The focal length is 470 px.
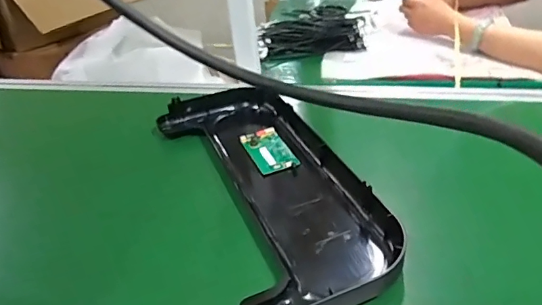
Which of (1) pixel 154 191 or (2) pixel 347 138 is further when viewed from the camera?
(2) pixel 347 138

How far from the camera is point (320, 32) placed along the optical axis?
3.518 feet

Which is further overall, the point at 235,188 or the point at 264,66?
the point at 264,66

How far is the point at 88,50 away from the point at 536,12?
4.155ft

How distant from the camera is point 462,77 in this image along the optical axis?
892 mm

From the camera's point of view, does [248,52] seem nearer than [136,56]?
Yes

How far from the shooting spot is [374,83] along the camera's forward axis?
2.960 feet

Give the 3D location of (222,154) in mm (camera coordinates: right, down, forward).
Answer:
(-75, 4, 739)

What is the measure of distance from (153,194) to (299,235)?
0.899ft

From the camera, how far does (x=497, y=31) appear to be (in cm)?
90.8

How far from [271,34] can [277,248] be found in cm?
66.6

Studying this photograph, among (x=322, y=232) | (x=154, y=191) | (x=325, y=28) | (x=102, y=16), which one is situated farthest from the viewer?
(x=102, y=16)

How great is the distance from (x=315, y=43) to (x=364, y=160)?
0.334 metres

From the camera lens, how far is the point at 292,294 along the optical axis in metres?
0.508

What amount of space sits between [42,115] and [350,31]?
2.301 ft

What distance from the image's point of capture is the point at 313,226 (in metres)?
0.615

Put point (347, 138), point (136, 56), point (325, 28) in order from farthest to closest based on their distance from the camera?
point (136, 56), point (325, 28), point (347, 138)

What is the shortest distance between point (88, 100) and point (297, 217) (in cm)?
60.1

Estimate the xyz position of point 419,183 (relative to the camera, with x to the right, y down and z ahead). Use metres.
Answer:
(0.273, 0.056, 0.855)

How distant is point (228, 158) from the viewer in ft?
2.431

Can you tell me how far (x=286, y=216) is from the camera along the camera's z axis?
634mm

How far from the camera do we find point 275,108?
82.8cm

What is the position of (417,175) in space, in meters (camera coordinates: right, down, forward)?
(0.269, 0.043, 0.856)
